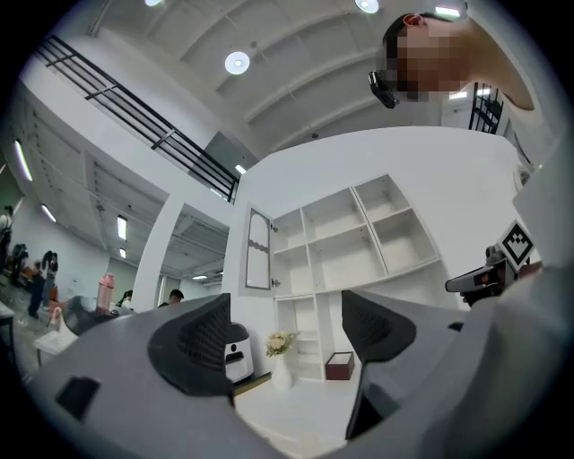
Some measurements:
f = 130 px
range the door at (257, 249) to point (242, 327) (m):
0.63
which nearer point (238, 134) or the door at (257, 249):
door at (257, 249)
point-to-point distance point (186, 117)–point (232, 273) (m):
3.46
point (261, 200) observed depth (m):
1.85
